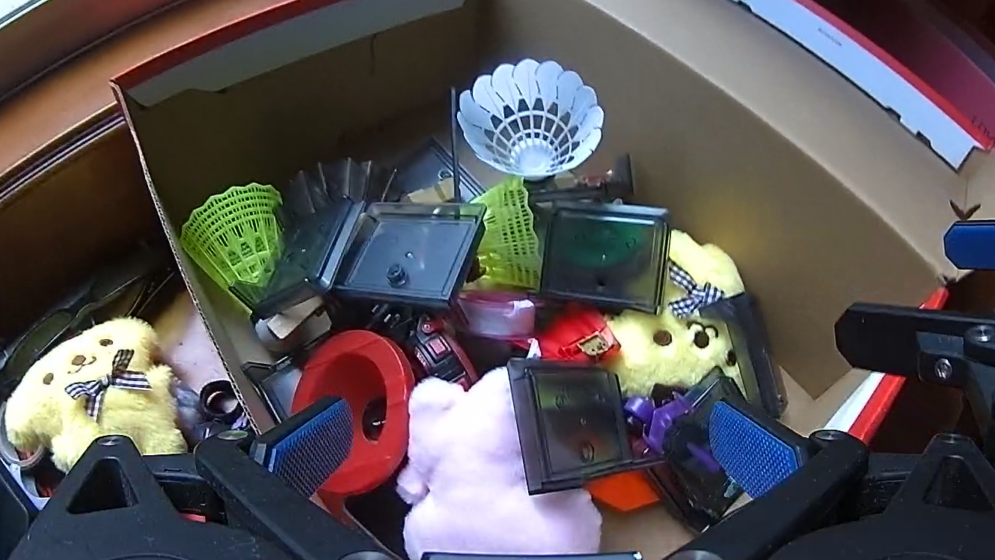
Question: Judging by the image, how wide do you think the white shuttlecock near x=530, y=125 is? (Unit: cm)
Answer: 6.7

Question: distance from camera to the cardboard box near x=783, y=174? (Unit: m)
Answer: 0.244

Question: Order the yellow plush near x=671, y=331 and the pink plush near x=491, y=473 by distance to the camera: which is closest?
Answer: pink plush

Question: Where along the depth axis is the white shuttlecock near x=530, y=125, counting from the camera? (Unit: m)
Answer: 0.282

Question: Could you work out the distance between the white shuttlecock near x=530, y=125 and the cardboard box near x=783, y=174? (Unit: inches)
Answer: 5.1

